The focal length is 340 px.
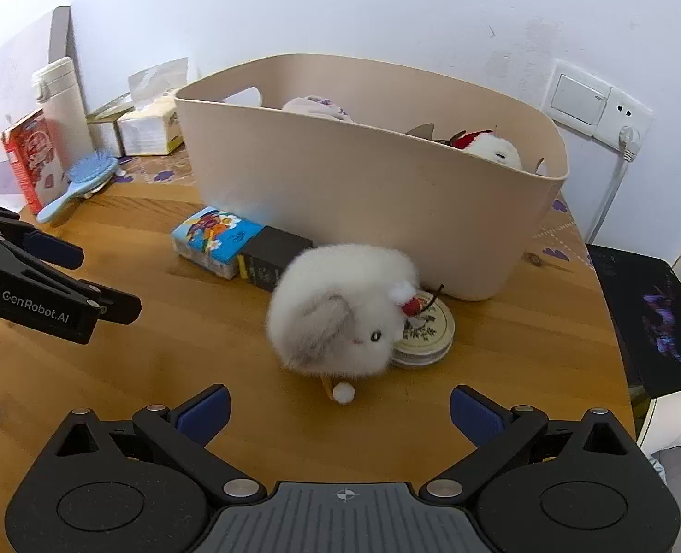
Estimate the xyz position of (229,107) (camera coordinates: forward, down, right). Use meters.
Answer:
(0.192, -0.108, -0.069)

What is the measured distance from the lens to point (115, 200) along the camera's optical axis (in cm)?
32.8

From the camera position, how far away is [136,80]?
33.5cm

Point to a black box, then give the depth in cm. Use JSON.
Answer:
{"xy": [271, 259], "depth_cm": 22.4}

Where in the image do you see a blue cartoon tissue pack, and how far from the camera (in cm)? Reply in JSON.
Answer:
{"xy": [214, 241], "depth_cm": 24.7}

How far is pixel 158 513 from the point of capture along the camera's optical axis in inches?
1.66

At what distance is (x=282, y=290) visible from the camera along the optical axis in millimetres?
179

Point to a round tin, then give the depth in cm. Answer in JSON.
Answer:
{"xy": [428, 338], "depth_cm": 19.7}

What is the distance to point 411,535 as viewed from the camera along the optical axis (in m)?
0.04

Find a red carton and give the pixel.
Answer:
(29,160)

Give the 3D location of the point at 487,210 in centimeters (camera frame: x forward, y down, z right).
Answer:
(17.4, -3.7, 8.0)

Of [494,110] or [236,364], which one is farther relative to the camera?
[494,110]

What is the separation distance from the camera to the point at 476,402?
105 mm

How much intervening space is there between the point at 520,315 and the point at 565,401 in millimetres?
77

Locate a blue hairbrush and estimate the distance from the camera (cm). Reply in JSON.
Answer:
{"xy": [82, 181], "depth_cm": 32.3}

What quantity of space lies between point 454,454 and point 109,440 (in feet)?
0.57

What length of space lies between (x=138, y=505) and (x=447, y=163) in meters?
0.18

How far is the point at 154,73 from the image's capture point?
0.35 metres

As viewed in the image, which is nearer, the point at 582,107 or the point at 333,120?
the point at 333,120

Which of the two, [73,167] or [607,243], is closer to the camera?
[73,167]

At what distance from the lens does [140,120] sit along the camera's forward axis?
1.175 ft

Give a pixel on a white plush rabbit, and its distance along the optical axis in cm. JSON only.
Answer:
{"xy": [343, 317], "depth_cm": 16.0}

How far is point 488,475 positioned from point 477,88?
1.134 ft
